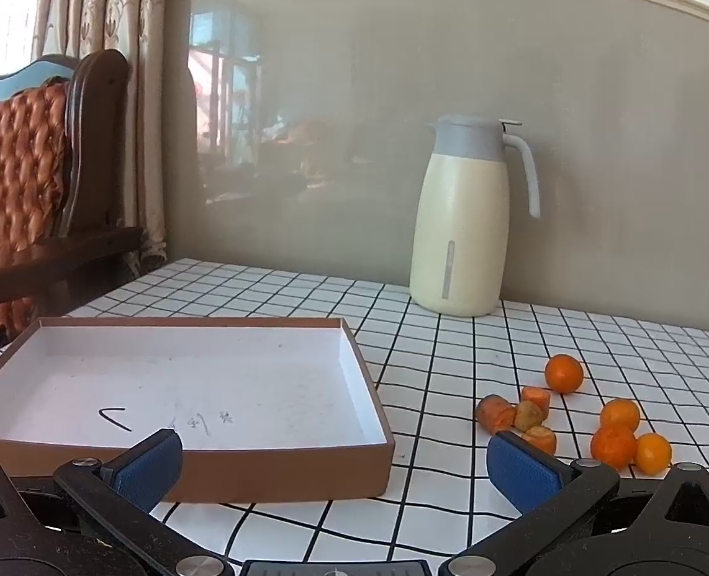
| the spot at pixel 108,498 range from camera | 7.2 centimeters |
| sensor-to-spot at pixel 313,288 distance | 70.5 centimeters |
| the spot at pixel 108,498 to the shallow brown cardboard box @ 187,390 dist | 34.6 centimeters |
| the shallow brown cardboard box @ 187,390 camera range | 39.7 centimeters |
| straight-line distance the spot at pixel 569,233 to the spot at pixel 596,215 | 5.6 centimeters |
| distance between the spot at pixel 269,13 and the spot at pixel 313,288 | 49.1 centimeters |
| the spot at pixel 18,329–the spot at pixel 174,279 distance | 31.7 centimeters |
